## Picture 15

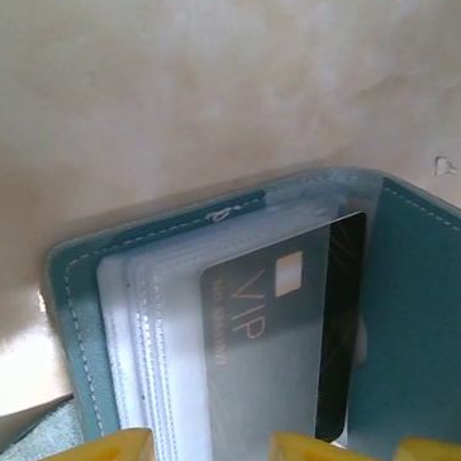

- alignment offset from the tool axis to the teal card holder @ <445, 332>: right 5.6 cm, up 0.7 cm
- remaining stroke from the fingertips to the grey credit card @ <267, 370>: 4.3 cm
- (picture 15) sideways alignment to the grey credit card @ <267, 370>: right 1.5 cm
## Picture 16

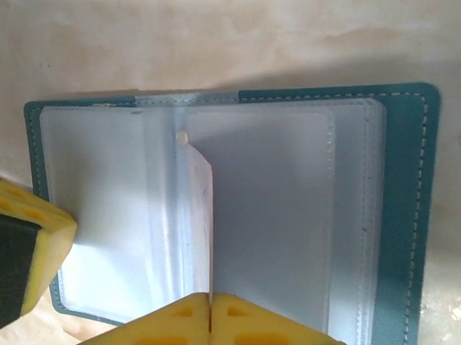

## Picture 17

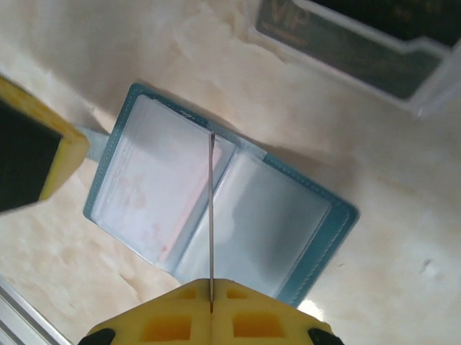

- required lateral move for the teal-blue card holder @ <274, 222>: right
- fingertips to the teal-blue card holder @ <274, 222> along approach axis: 8.4 cm
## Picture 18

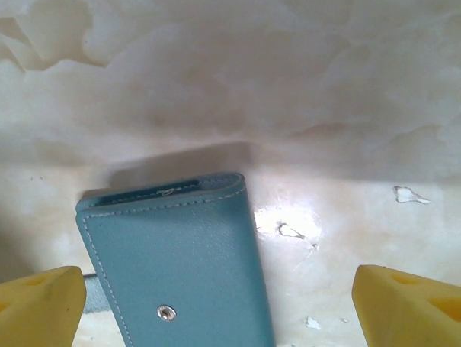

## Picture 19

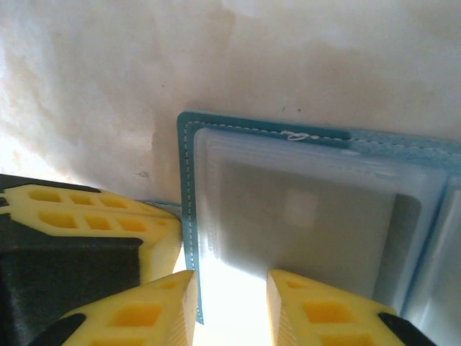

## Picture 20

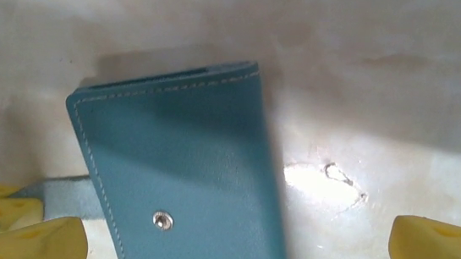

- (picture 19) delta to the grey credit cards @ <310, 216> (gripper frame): right 2.4 cm, up 2.4 cm, forward 0.4 cm
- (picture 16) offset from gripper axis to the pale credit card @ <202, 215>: left 0.3 cm, up 0.1 cm
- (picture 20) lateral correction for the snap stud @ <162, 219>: left 2.9 cm
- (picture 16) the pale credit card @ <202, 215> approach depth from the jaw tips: 4.7 cm
